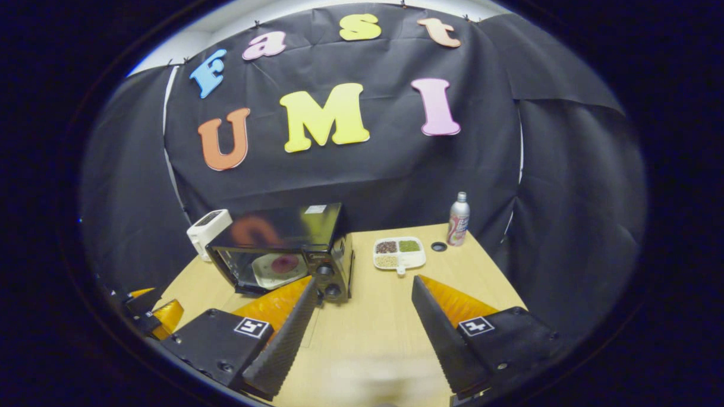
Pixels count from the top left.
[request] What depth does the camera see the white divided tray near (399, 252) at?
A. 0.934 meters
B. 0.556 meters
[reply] B.
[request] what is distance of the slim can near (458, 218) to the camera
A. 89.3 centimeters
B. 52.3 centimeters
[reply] B.
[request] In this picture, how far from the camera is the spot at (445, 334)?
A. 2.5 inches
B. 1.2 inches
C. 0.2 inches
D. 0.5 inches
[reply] A.
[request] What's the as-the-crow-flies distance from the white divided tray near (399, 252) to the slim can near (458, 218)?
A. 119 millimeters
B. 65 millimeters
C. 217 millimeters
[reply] C.
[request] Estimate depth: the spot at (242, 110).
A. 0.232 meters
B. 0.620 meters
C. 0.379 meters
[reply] B.
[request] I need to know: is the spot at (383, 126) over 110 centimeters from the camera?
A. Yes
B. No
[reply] B.
